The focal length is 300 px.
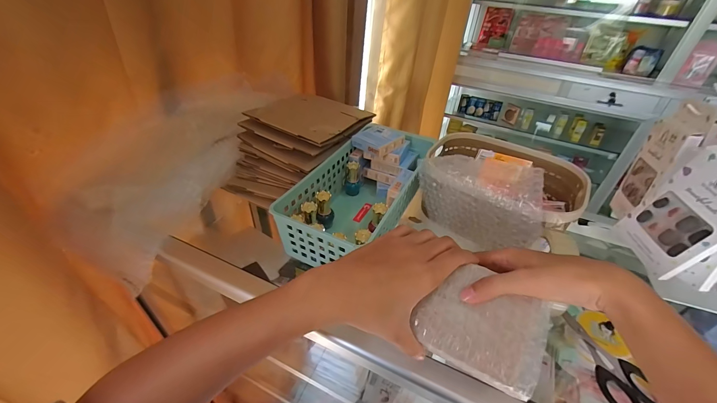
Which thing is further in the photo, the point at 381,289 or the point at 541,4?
the point at 541,4

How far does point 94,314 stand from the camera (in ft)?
1.65

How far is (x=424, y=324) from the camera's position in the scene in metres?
0.27

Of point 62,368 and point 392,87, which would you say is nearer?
point 62,368

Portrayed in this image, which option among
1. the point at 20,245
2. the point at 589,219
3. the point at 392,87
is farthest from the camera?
the point at 392,87

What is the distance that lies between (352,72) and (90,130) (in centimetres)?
58.3

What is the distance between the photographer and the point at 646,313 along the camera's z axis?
0.703 ft

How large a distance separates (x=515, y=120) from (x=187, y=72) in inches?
62.15

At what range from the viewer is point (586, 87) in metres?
1.36

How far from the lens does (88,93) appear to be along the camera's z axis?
18.10 inches

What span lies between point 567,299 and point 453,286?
0.09m

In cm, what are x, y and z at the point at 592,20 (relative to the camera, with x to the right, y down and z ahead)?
(113.4, -87.8, 146.7)

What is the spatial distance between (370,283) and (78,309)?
510mm

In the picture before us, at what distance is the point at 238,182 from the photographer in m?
0.51

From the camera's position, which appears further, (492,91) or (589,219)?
(492,91)

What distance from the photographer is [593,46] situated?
150.0 centimetres

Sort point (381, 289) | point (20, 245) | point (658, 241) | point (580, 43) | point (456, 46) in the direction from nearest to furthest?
point (381, 289), point (658, 241), point (20, 245), point (456, 46), point (580, 43)

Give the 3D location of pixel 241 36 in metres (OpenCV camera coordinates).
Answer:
(-0.240, -0.338, 0.621)

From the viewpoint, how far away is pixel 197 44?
571 mm

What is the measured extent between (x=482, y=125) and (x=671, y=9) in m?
0.89

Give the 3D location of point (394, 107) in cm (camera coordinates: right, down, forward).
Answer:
(13.3, -34.6, 111.7)

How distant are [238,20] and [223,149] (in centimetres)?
28.1

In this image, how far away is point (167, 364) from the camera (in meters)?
0.24
